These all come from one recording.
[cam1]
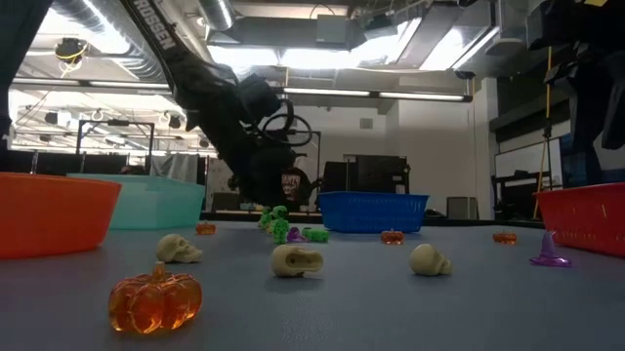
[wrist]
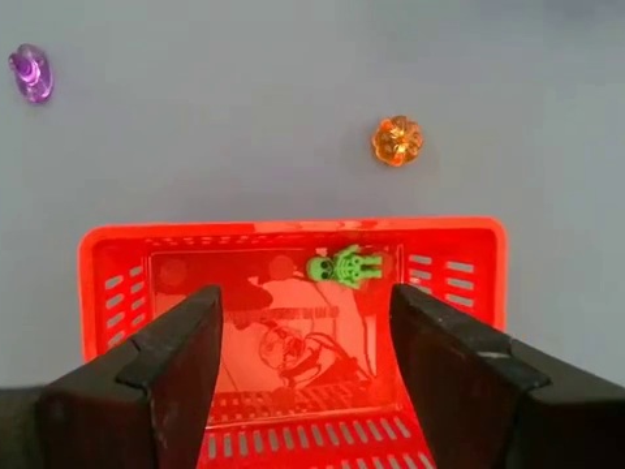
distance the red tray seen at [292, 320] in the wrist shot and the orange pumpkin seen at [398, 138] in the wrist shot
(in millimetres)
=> 101 mm
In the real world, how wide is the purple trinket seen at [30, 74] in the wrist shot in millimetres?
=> 15 mm
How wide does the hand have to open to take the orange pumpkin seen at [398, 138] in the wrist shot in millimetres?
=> 24 mm
